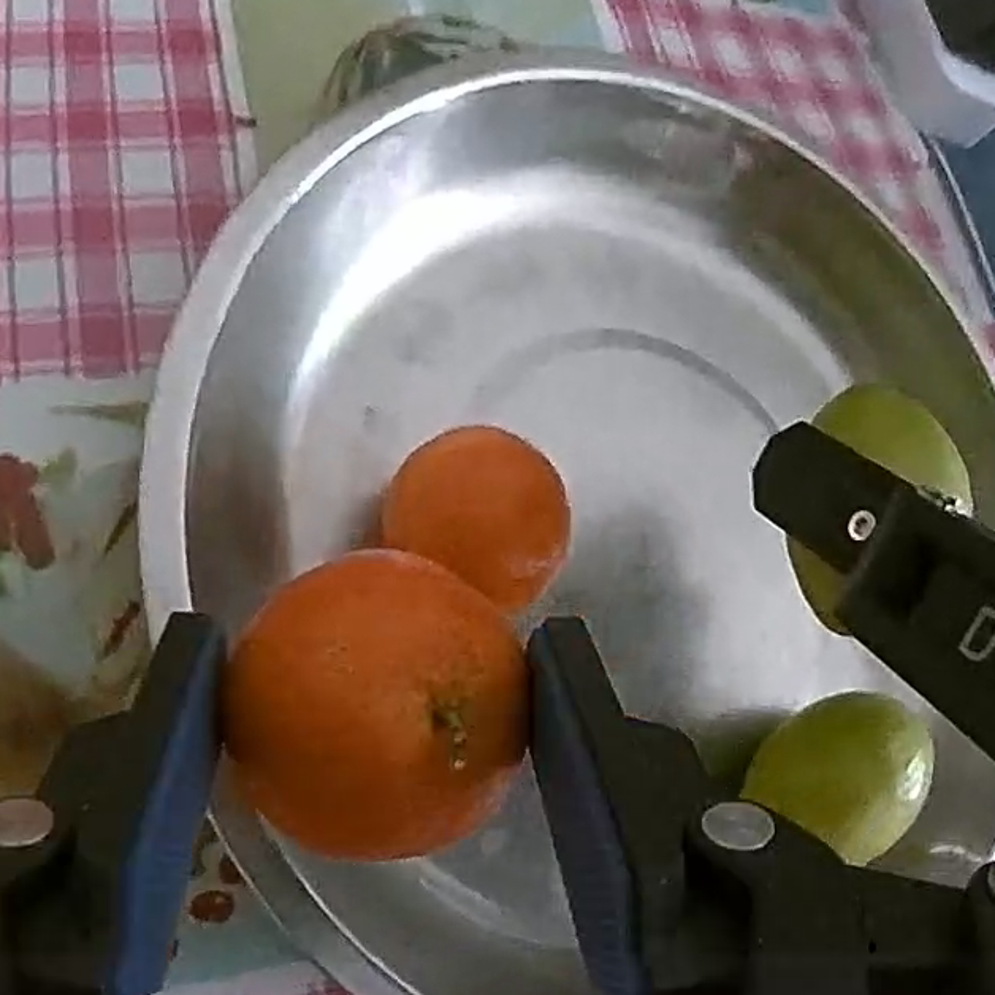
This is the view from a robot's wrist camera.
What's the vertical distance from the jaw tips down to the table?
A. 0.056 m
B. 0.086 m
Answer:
A
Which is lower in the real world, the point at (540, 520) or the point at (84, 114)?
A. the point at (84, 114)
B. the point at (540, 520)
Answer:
A
